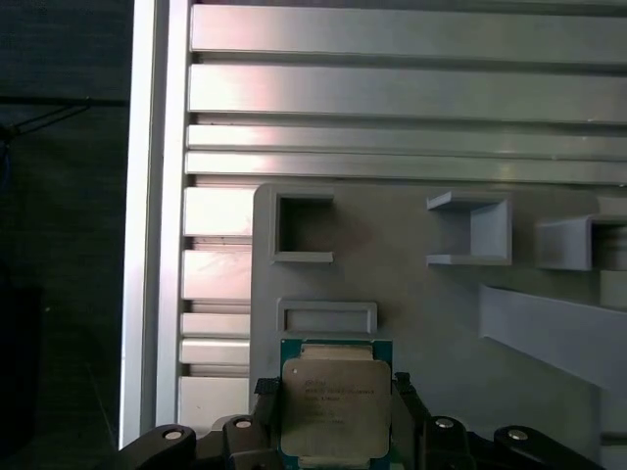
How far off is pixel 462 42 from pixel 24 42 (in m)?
1.36

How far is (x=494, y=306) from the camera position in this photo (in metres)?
0.23

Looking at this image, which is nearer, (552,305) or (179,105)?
(552,305)

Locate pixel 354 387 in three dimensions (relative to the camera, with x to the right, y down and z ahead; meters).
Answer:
(0.017, 0.058, 0.151)

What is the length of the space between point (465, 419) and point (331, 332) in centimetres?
10.0

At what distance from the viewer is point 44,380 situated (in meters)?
1.08

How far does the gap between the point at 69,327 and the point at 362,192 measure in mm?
1145

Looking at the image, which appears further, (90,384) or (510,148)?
(90,384)

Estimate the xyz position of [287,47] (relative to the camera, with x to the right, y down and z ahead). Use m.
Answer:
(-0.016, -0.124, 0.251)

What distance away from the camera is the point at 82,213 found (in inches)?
43.70

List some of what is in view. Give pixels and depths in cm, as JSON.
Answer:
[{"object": "cpu", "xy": [335, 407], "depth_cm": 15.0}, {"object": "grey fixture plate", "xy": [411, 313], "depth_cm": 23.9}, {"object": "bright slats", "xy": [393, 88], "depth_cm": 25.1}]

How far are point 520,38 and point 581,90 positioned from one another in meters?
0.05

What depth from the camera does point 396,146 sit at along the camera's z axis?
0.25 m

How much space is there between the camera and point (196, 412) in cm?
24.3

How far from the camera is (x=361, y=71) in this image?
251mm

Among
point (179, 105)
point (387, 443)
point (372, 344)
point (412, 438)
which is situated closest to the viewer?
point (412, 438)

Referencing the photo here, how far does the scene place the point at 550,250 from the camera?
22.9 cm

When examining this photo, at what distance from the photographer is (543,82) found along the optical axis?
0.25 meters
